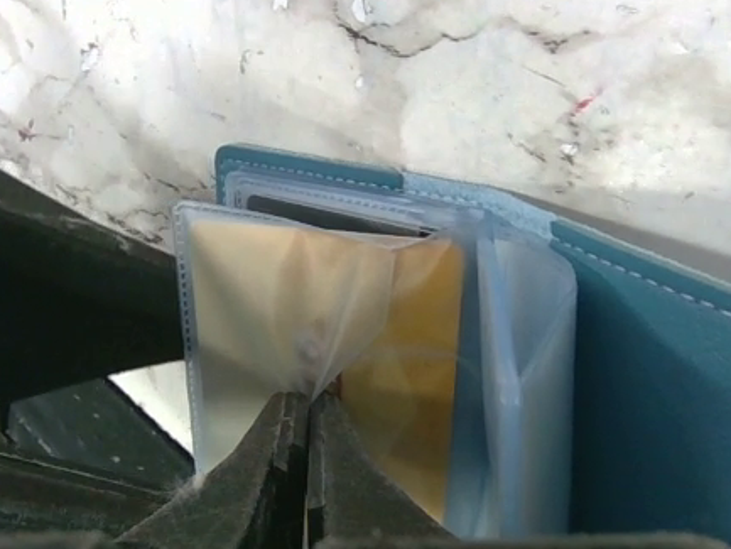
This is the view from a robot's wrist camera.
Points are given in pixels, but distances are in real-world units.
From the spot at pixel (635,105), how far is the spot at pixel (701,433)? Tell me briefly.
approx 5.1 cm

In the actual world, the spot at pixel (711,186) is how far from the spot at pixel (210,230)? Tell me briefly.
Roughly 8.6 cm in a straight line.

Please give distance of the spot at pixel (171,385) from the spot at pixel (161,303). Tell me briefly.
approx 9.2 cm

